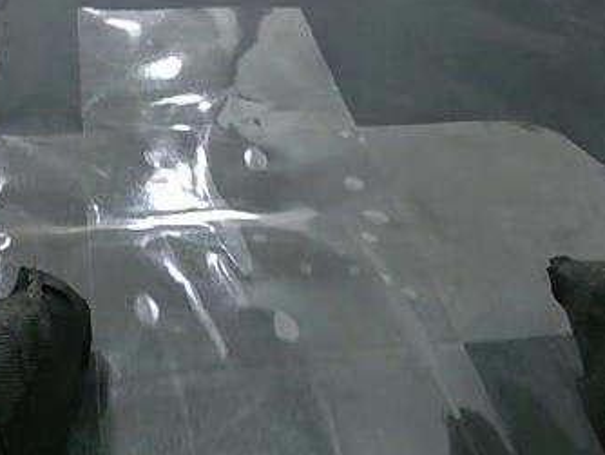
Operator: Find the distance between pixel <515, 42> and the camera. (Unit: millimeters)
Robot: 205 millimeters
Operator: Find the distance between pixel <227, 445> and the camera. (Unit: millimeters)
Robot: 107 millimeters
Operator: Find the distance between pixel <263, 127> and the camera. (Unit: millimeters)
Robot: 165 millimeters
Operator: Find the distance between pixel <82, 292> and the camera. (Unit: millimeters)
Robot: 123 millimeters
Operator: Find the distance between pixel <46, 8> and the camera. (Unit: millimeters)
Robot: 192 millimeters
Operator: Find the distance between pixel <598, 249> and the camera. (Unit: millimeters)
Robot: 149 millimeters
